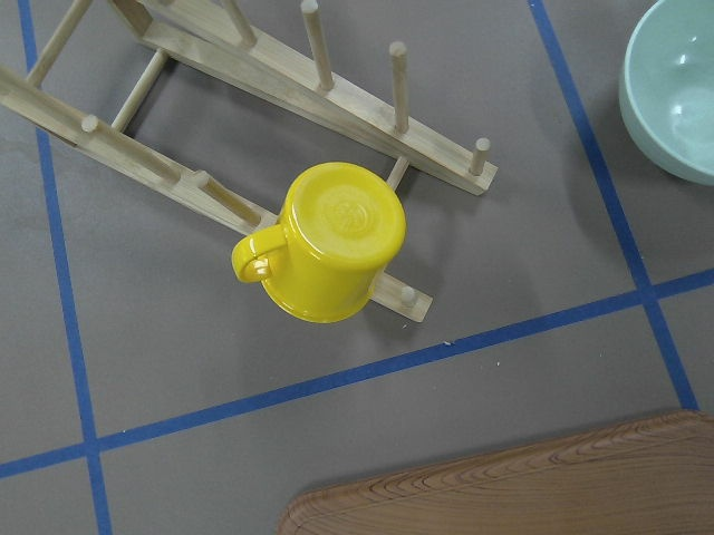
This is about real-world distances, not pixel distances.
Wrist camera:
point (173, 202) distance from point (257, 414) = 17.0cm.
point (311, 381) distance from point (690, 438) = 24.1cm.
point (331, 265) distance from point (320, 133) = 16.6cm.
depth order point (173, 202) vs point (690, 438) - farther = Point (173, 202).
